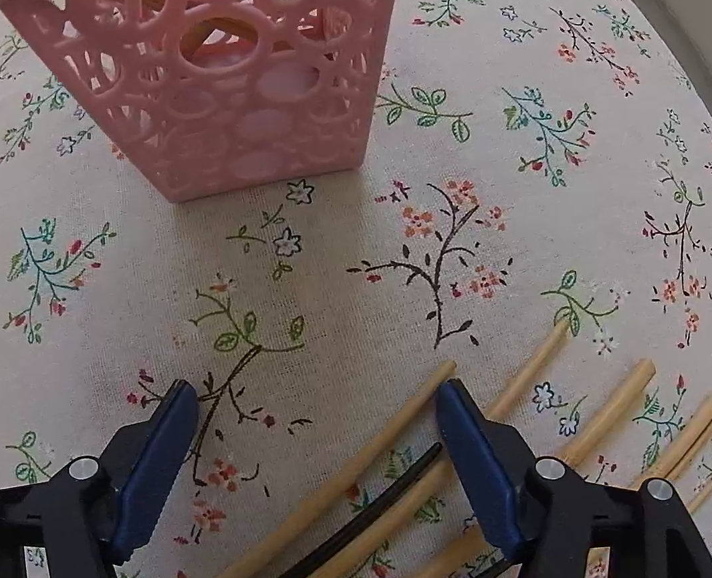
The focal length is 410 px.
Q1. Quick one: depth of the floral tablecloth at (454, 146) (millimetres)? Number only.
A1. 139

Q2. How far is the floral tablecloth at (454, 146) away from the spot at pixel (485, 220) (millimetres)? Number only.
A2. 29

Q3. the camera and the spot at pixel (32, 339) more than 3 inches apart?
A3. yes

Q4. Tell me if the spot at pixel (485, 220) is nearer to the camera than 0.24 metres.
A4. yes

